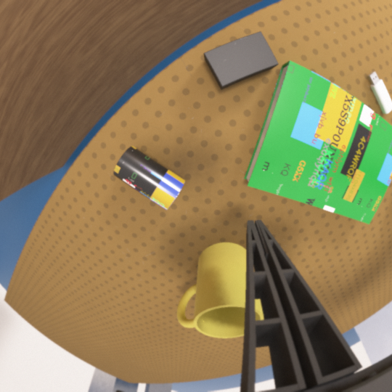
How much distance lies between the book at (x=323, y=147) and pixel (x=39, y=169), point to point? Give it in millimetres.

Approx. 1196 mm

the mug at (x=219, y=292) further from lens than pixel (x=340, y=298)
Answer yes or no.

No

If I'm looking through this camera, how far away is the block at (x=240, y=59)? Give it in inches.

Approx. 5.2 in

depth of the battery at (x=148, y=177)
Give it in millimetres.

Approx. 169 mm

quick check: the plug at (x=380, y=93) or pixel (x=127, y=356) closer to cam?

The plug at (x=380, y=93)

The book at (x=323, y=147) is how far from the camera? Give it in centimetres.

Approx. 15.4 cm

